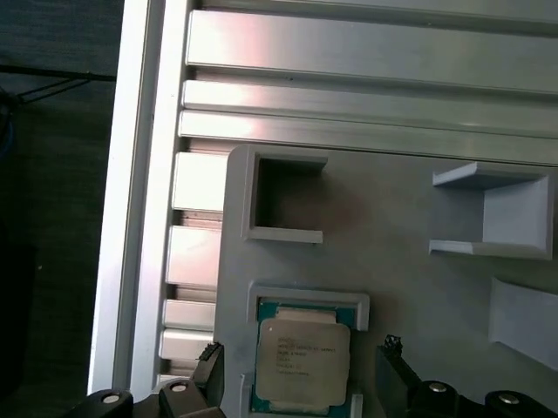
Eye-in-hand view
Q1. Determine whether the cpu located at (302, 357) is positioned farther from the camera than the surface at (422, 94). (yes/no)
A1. no

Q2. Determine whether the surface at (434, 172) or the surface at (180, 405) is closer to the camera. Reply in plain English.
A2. For the surface at (434, 172) versus the surface at (180, 405), closer to the camera is the surface at (180, 405).

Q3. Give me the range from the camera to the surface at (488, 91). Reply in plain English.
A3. In this image, the depth of the surface at (488, 91) is roughly 0.187 m.

